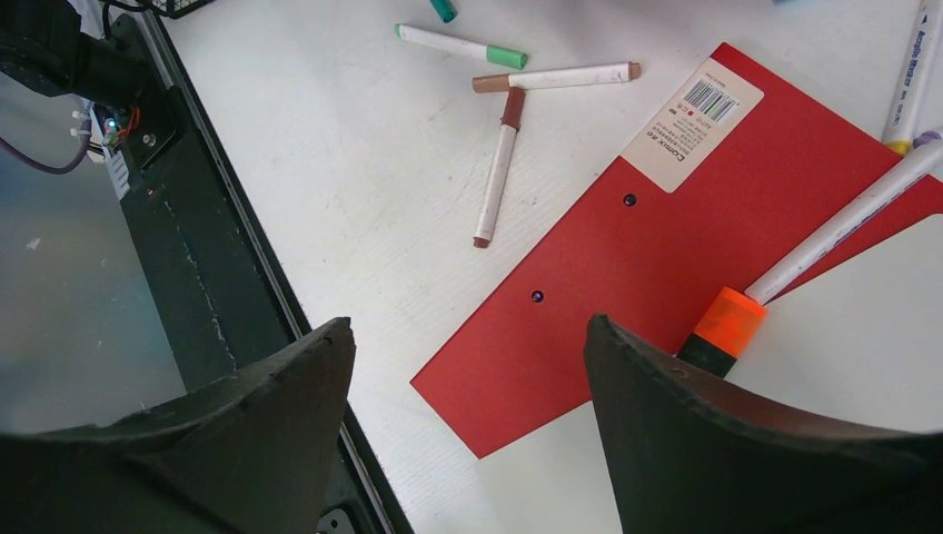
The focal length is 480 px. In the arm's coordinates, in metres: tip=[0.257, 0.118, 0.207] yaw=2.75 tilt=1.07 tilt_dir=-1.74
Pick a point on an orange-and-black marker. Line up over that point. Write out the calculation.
Orange-and-black marker: at (730, 329)
Where the gripper would land: (572, 334)
Error right in the image ≈ 0.090 m
Error up in the image ≈ 0.002 m
Image right, in the arm's axes = (cos(yaw), sin(yaw)) = (cos(2.75), sin(2.75)) = (-0.924, 0.382)
Image up, in the arm's axes = (-sin(yaw), cos(yaw)) = (-0.382, -0.924)
Move = error right · image right + error up · image up = 0.090 · (-0.924, 0.382) + 0.002 · (-0.382, -0.924) = (-0.084, 0.033) m
Target = tip + move = (0.257, 0.118) + (-0.084, 0.033) = (0.173, 0.151) m
Distance to move = √((-0.084)² + 0.033²) = 0.090 m
Lined up before moving (within 0.02 m)? 0.090 ≥ 0.02, so no
